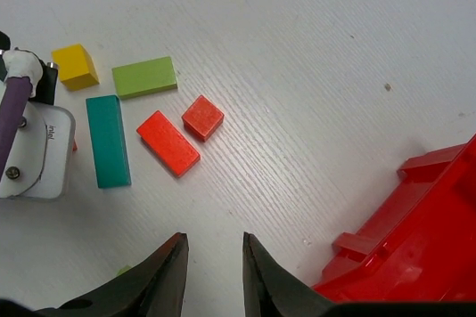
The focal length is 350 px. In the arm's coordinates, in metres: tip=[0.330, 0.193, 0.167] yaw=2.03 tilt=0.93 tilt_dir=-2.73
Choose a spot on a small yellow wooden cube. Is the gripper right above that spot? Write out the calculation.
Small yellow wooden cube: at (77, 73)
Going straight down, the gripper lands at: (211, 228)
Offset right in the image ≈ -0.108 m
Offset up in the image ≈ 0.123 m
Image right, in the arm's axes = (cos(yaw), sin(yaw)) = (cos(2.03), sin(2.03)) = (-0.443, 0.896)
Image up, in the arm's axes = (-sin(yaw), cos(yaw)) = (-0.896, -0.443)
Move = offset right × image right + offset up × image up = -0.108 × (-0.443, 0.896) + 0.123 × (-0.896, -0.443) = (-0.062, -0.151) m
Target = tip + move = (0.330, 0.193) + (-0.062, -0.151) = (0.268, 0.042) m
Length of the move = √((-0.062)² + (-0.151)²) = 0.163 m
Lined up (within 0.02 m)? 0.163 ≥ 0.02, so no
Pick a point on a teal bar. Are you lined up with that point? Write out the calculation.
Teal bar: at (102, 109)
Going straight down, the gripper lands at: (211, 228)
Offset right in the image ≈ -0.091 m
Offset up in the image ≈ 0.098 m
Image right, in the arm's axes = (cos(yaw), sin(yaw)) = (cos(2.03), sin(2.03)) = (-0.443, 0.896)
Image up, in the arm's axes = (-sin(yaw), cos(yaw)) = (-0.896, -0.443)
Move = offset right × image right + offset up × image up = -0.091 × (-0.443, 0.896) + 0.098 × (-0.896, -0.443) = (-0.047, -0.125) m
Target = tip + move = (0.330, 0.193) + (-0.047, -0.125) = (0.283, 0.068) m
Length of the move = √((-0.047)² + (-0.125)²) = 0.134 m
Lined up (within 0.02 m)? 0.134 ≥ 0.02, so no
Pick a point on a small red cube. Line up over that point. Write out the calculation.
Small red cube: at (202, 117)
Going straight down, the gripper lands at: (211, 228)
Offset right in the image ≈ -0.008 m
Offset up in the image ≈ 0.089 m
Image right, in the arm's axes = (cos(yaw), sin(yaw)) = (cos(2.03), sin(2.03)) = (-0.443, 0.896)
Image up, in the arm's axes = (-sin(yaw), cos(yaw)) = (-0.896, -0.443)
Move = offset right × image right + offset up × image up = -0.008 × (-0.443, 0.896) + 0.089 × (-0.896, -0.443) = (-0.076, -0.047) m
Target = tip + move = (0.330, 0.193) + (-0.076, -0.047) = (0.254, 0.146) m
Length of the move = √((-0.076)² + (-0.047)²) = 0.089 m
Lined up already (within 0.02 m)? 0.089 ≥ 0.02, so no
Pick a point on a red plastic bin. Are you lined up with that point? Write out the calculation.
Red plastic bin: at (438, 242)
Going straight down, the gripper lands at: (211, 228)
Offset right in the image ≈ 0.205 m
Offset up in the image ≈ -0.012 m
Image right, in the arm's axes = (cos(yaw), sin(yaw)) = (cos(2.03), sin(2.03)) = (-0.443, 0.896)
Image up, in the arm's axes = (-sin(yaw), cos(yaw)) = (-0.896, -0.443)
Move = offset right × image right + offset up × image up = 0.205 × (-0.443, 0.896) + (-0.012) × (-0.896, -0.443) = (-0.080, 0.189) m
Target = tip + move = (0.330, 0.193) + (-0.080, 0.189) = (0.250, 0.382) m
Length of the move = √((-0.080)² + 0.189²) = 0.205 m
Lined up (within 0.02 m)? 0.205 ≥ 0.02, so no
